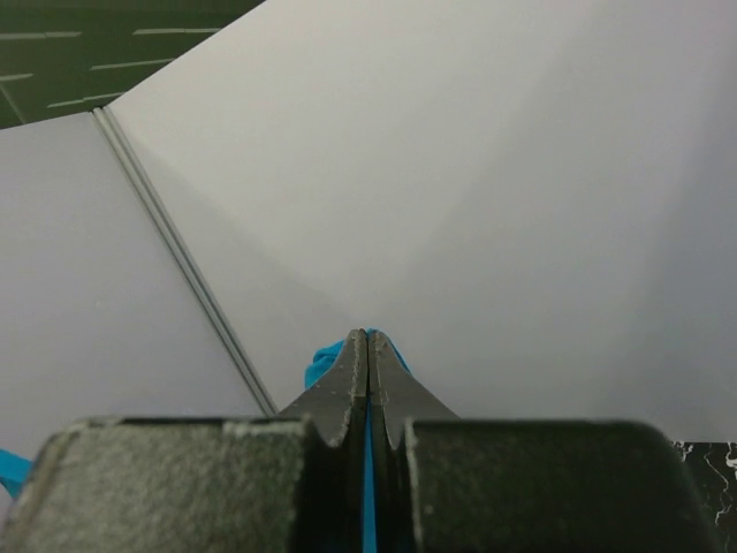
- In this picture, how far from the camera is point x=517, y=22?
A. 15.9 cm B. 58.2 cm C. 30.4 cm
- B
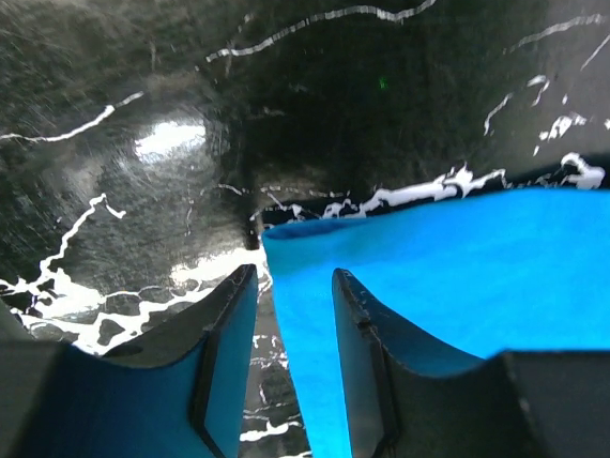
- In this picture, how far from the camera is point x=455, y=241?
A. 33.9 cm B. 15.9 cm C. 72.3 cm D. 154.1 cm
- B
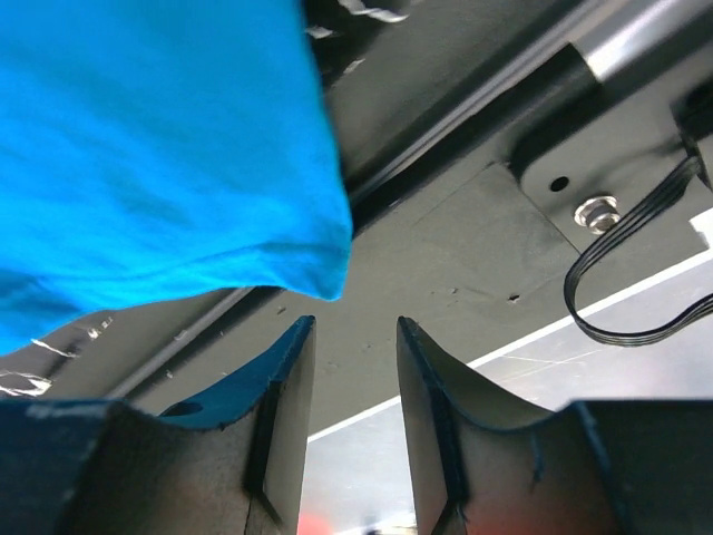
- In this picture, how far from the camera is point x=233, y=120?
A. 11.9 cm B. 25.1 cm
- A
